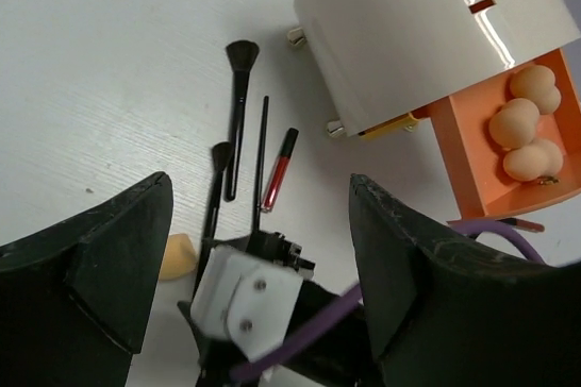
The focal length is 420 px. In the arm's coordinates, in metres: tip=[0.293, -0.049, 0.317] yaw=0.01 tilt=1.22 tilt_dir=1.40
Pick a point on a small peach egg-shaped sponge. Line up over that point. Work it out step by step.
Small peach egg-shaped sponge: at (527, 163)
Where the gripper would land: (130, 232)
Offset right in the image ~ 0.315 m
Offset up in the image ~ 0.061 m
Image right, in the arm's axes = (cos(yaw), sin(yaw)) = (cos(0.01), sin(0.01)) = (1.000, 0.010)
Image up, in the arm's axes = (-sin(yaw), cos(yaw)) = (-0.010, 1.000)
Move = offset right * image right + offset up * image up = 0.315 * (1.000, 0.010) + 0.061 * (-0.010, 1.000) = (0.314, 0.064) m
Target = tip + move = (0.293, -0.049) + (0.314, 0.064) = (0.607, 0.015) m
Distance to move = sqrt(0.314**2 + 0.064**2) = 0.320 m
Lined up already (within 0.02 m)? 0.320 >= 0.02, so no
